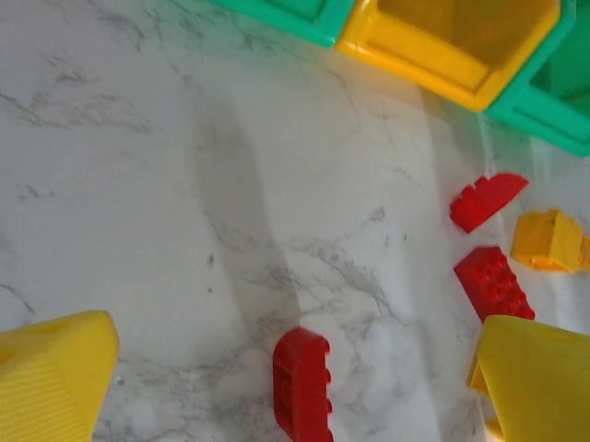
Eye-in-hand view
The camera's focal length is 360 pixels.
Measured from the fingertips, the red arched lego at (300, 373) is 10.0 cm away.
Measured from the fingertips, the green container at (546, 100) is 27.2 cm away.
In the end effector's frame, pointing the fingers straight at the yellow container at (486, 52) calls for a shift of 13.1 cm right and 5.1 cm up.
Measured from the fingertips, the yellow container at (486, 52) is 25.5 cm away.
